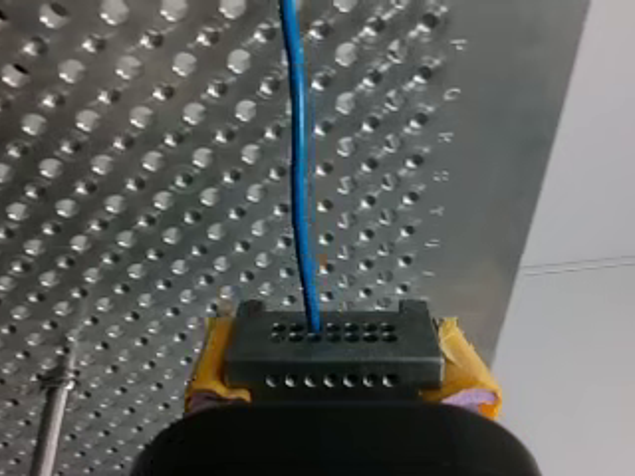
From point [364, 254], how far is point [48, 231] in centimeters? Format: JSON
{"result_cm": 14.4}

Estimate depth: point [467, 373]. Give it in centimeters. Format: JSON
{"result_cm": 11.4}

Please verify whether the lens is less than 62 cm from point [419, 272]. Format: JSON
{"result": true}

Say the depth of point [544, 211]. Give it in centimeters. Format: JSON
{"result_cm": 118.8}

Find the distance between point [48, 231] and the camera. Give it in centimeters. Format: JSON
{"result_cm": 26.4}

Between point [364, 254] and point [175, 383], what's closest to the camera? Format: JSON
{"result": "point [364, 254]"}

